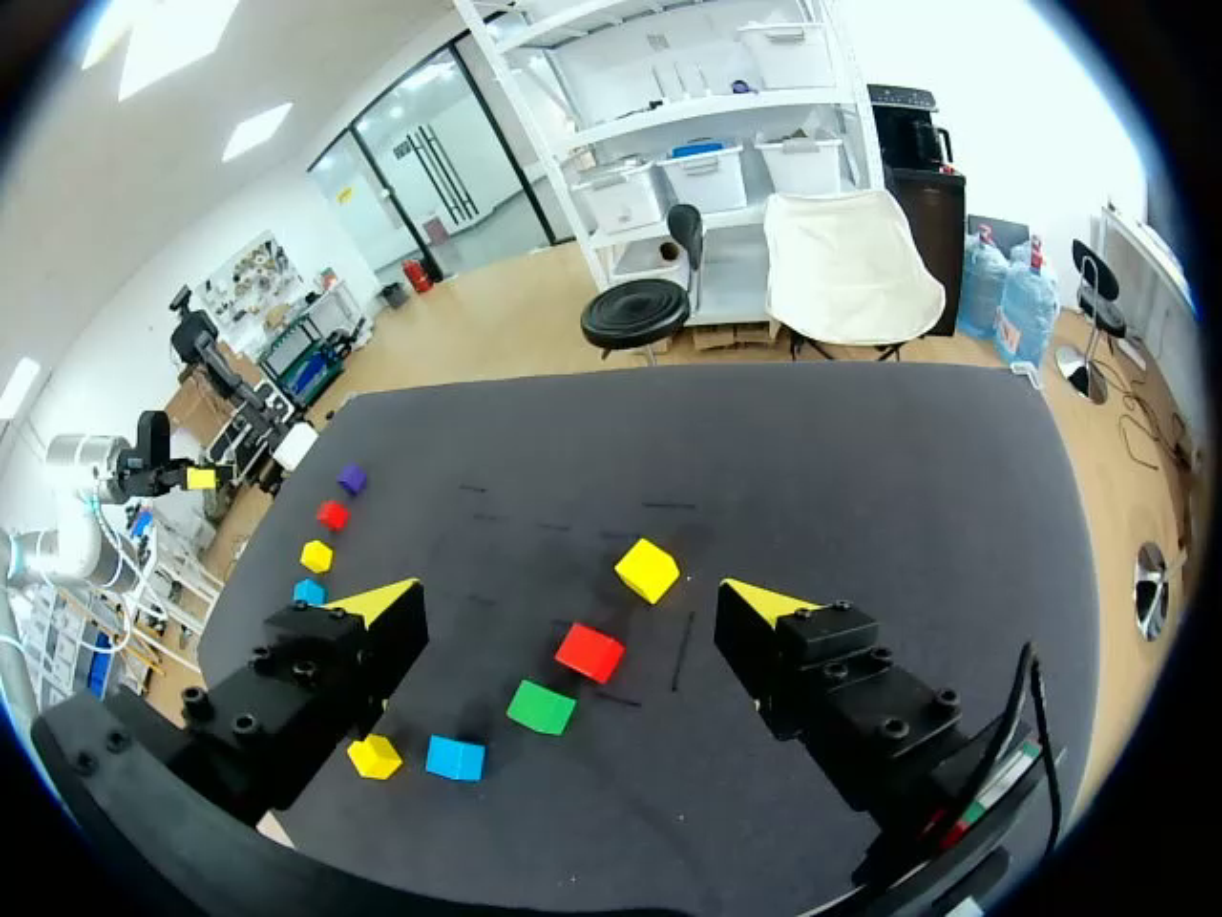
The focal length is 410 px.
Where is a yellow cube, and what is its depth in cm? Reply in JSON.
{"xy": [646, 570], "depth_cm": 26.3}
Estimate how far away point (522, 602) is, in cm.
31.5
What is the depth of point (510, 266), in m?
3.509
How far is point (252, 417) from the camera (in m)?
1.971
